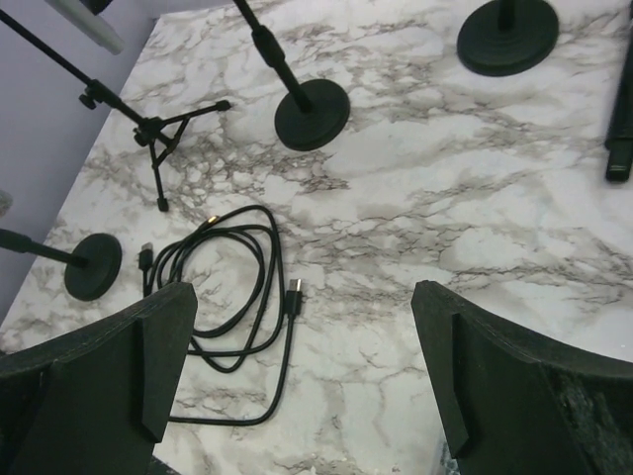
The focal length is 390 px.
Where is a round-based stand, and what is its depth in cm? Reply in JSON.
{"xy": [86, 282], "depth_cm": 58.7}
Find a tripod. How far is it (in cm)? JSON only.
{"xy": [148, 133], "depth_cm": 57.2}
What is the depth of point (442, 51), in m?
0.492
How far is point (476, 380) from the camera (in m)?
0.093
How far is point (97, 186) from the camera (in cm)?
68.6
